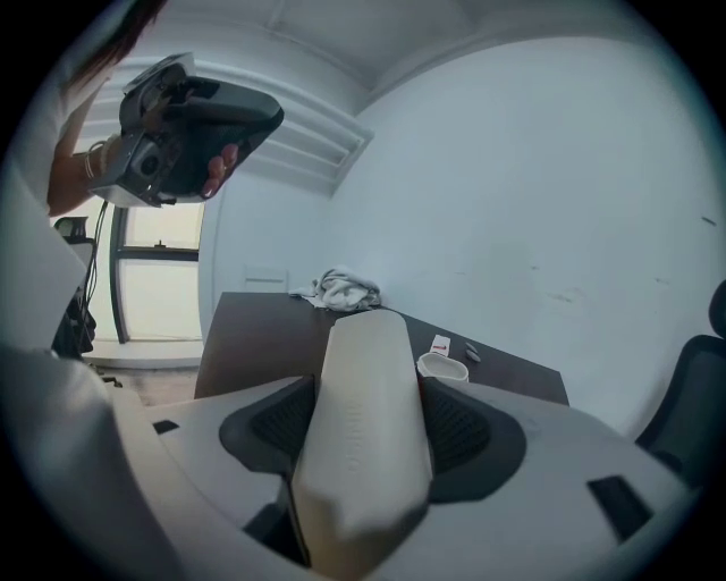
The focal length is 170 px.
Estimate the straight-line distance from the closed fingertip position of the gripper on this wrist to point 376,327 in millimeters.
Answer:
34

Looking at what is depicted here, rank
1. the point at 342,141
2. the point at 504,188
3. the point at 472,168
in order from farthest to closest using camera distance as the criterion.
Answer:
the point at 342,141 → the point at 472,168 → the point at 504,188

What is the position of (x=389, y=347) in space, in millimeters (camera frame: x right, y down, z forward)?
(15, 34, 102)

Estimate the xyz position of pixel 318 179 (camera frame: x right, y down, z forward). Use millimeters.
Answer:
(-496, -1209, 1619)

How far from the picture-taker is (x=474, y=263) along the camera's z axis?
2.175 feet

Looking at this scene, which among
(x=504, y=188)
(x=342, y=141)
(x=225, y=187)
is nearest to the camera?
(x=504, y=188)

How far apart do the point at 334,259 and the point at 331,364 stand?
1565mm

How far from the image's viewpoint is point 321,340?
0.491m

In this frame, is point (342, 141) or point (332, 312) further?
point (342, 141)

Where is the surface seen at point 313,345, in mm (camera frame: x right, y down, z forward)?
(-140, 146, 452)

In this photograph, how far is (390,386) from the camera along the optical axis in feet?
0.277

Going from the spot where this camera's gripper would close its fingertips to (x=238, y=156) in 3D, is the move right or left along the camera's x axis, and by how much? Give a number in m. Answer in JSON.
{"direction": "left", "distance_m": 0.117}

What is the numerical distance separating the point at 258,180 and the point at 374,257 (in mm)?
1306

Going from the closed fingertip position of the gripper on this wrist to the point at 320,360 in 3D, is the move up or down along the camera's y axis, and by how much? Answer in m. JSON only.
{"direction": "down", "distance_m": 0.109}

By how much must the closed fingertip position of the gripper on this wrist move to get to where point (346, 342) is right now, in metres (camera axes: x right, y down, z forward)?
(-0.005, -0.021, 0.002)

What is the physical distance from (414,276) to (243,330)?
81.0 centimetres

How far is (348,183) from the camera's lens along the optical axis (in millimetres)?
1472

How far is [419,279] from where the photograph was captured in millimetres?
888

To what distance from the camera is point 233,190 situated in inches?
45.22

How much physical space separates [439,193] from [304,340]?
0.922m

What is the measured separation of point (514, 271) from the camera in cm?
53.9

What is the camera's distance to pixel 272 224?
1.437 meters

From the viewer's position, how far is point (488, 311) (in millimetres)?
615

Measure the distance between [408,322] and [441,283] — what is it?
25.0cm

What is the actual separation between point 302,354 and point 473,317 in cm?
67.6

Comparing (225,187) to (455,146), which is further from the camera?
(225,187)

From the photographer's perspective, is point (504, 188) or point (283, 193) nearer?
point (504, 188)
